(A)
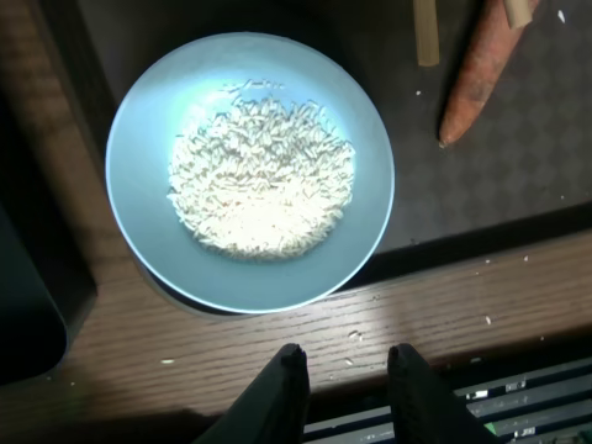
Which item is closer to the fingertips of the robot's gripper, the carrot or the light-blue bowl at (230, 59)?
light-blue bowl
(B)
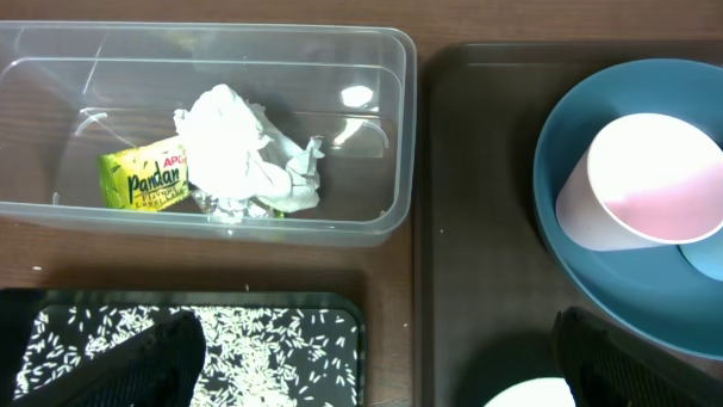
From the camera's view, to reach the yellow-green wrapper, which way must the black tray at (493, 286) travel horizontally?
left
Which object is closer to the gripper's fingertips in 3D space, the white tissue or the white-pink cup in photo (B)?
white tissue
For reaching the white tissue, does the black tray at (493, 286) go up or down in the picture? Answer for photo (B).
up
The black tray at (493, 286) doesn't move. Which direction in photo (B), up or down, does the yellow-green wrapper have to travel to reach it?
down
